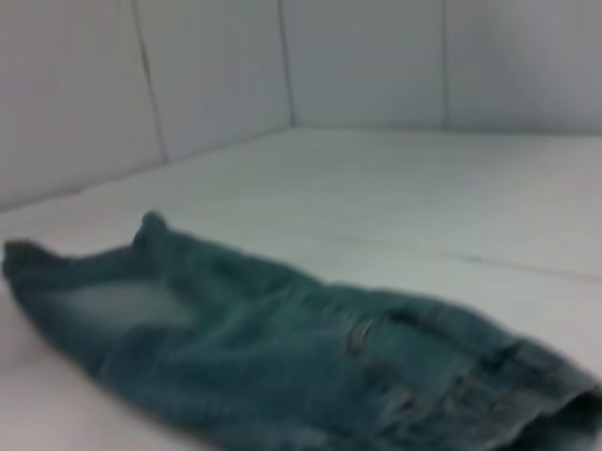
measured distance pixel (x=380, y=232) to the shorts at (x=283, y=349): 11.8 inches
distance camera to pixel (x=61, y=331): 17.5 inches
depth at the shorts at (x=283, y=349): 13.4 inches
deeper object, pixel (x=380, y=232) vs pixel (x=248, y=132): pixel (x=248, y=132)
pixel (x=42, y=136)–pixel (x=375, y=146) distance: 22.4 inches
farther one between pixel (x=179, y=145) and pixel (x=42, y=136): pixel (x=179, y=145)
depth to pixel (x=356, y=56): 45.3 inches
